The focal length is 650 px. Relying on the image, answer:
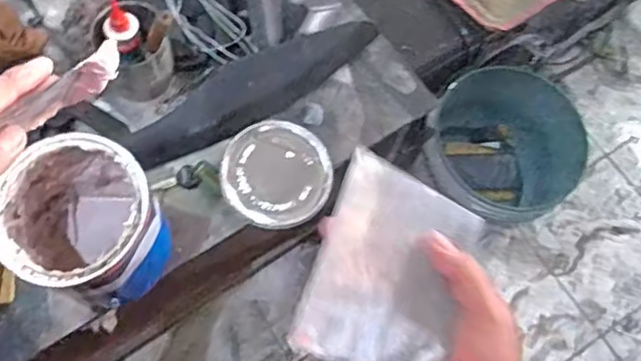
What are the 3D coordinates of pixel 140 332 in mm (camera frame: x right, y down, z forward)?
(-375, 312, 1354)

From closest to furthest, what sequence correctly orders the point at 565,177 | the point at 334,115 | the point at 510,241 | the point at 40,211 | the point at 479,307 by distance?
the point at 479,307 → the point at 40,211 → the point at 334,115 → the point at 565,177 → the point at 510,241

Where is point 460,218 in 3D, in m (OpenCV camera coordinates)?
(0.097, 0.026, 0.475)

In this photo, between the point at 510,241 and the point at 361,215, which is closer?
the point at 361,215

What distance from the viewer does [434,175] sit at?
141.5 centimetres

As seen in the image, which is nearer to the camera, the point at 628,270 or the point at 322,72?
the point at 322,72

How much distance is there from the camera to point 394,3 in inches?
55.52

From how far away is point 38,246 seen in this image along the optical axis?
773 mm

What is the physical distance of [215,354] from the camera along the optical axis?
1.479 m

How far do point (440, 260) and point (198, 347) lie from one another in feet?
3.699

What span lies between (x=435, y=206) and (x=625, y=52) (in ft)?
6.005

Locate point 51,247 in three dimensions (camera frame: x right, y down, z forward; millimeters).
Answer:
(-335, 83, 794)

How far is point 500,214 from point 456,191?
9.9 cm

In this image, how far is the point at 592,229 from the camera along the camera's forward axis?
1797 mm

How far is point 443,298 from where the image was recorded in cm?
47.1

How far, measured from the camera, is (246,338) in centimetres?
148.8

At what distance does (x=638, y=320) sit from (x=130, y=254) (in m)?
1.445

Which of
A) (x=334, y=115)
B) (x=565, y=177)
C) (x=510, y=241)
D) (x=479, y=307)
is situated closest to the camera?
(x=479, y=307)

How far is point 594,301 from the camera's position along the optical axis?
1.706 m

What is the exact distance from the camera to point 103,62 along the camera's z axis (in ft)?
1.233

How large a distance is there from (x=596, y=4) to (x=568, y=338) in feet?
2.929

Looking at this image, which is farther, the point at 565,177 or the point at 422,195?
the point at 565,177

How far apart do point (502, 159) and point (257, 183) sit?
92.8cm
